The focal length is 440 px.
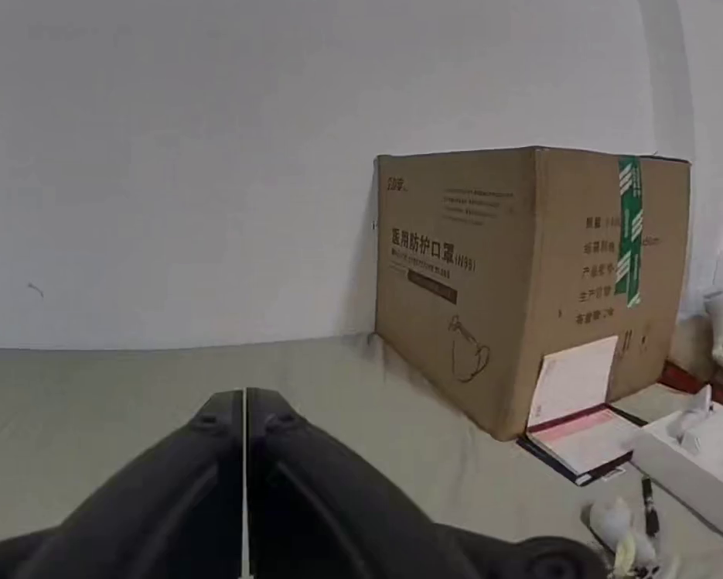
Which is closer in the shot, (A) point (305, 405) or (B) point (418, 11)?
(A) point (305, 405)

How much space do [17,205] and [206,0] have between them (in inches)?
28.49

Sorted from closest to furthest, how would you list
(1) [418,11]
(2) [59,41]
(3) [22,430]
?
(3) [22,430] → (2) [59,41] → (1) [418,11]

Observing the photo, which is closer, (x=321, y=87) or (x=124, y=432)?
(x=124, y=432)

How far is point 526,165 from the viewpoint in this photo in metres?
0.657

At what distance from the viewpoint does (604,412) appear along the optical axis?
79.8cm

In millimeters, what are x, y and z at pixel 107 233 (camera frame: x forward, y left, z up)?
(942, 619, 126)

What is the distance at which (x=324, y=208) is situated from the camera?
3.757ft

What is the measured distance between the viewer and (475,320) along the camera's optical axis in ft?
2.724

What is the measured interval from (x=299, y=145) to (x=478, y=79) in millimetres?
597

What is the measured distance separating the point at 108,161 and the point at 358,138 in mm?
655

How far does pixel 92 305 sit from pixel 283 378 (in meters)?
0.525

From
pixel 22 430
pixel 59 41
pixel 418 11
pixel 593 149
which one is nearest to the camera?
pixel 22 430

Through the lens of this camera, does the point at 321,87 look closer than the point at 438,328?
No

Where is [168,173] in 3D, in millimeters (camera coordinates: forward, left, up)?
(967, 465, 279)

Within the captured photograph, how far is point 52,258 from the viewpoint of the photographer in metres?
0.901

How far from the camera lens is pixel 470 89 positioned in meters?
1.208

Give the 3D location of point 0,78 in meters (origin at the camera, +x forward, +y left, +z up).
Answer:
(0.726, 0.871, 0.505)

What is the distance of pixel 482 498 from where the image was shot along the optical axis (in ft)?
1.978

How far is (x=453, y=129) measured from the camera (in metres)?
1.220

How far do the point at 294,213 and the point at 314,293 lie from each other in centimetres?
22.6

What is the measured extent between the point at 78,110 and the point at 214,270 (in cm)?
53.9

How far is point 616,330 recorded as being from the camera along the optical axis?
2.613 feet
